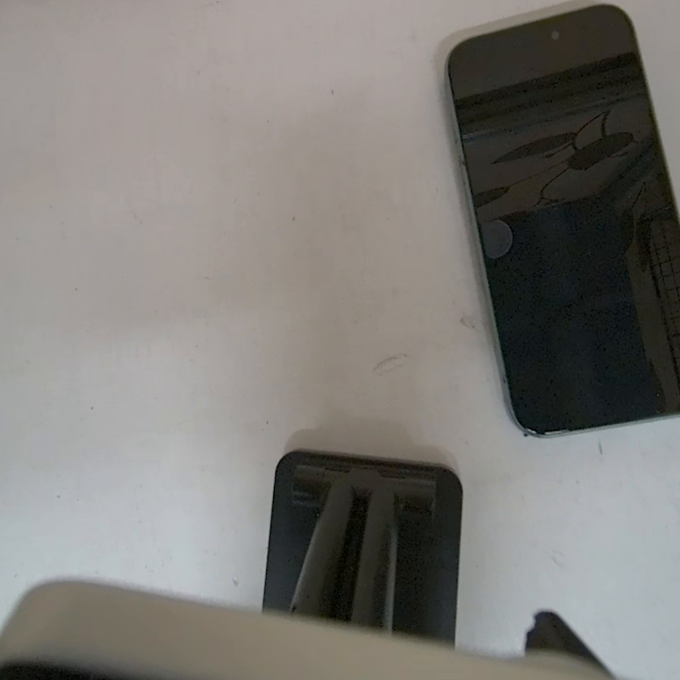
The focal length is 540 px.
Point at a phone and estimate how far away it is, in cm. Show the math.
Position in the image: (577, 226)
Opposite edges: (534, 20), (619, 422)
Span in pixels = sqrt((619 - 534)^2 + (422 - 20)^2) = 411 px
True span ≈ 15.1 cm
Depth = focal length * true span / span in pixels = 540 * 15.1 / 411 = 19.8 cm
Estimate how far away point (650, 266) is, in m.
0.198
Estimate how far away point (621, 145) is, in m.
0.205
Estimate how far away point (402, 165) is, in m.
0.222
